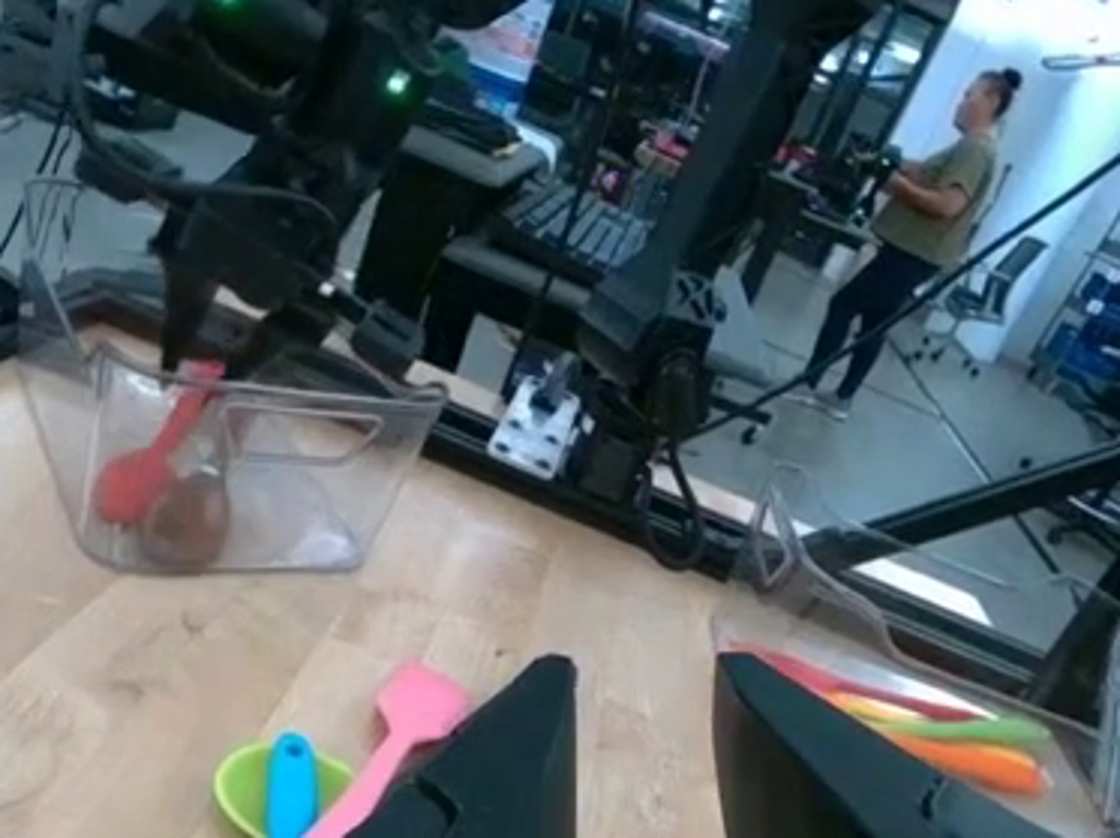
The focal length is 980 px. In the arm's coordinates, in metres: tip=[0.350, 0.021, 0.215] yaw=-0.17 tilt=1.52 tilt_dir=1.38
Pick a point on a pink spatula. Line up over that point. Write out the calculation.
Pink spatula: at (421, 701)
Spot straight below the gripper: below the picture
Gap right in the picture ≈ 0.005 m
Gap up in the picture ≈ 0.276 m
Picture right, in the arm's axes = (cos(yaw), sin(yaw)) = (cos(-0.17), sin(-0.17)) = (0.986, -0.169)
Picture up, in the arm's axes = (-sin(yaw), cos(yaw)) = (0.169, 0.986)
Move = gap right × picture right + gap up × picture up = 0.005 × (0.986, -0.169) + 0.276 × (0.169, 0.986) = (0.052, 0.271) m
Target = tip + move = (0.350, 0.021) + (0.052, 0.271) = (0.402, 0.292) m
Length of the move = √(0.052² + 0.271²) = 0.276 m
Lined up already (within 0.02 m)? 0.276 ≥ 0.02, so no
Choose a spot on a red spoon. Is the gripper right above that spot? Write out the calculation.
Red spoon: at (133, 479)
Spot straight below the gripper: below the picture
Gap right in the picture ≈ -0.146 m
Gap up in the picture ≈ 0.304 m
Picture right, in the arm's axes = (cos(yaw), sin(yaw)) = (cos(-0.17), sin(-0.17)) = (0.986, -0.169)
Picture up, in the arm's axes = (-sin(yaw), cos(yaw)) = (0.169, 0.986)
Move = gap right × picture right + gap up × picture up = -0.146 × (0.986, -0.169) + 0.304 × (0.169, 0.986) = (-0.093, 0.324) m
Target = tip + move = (0.350, 0.021) + (-0.093, 0.324) = (0.257, 0.345) m
Length of the move = √((-0.093)² + 0.324²) = 0.337 m
Lined up (within 0.02 m)? 0.337 ≥ 0.02, so no
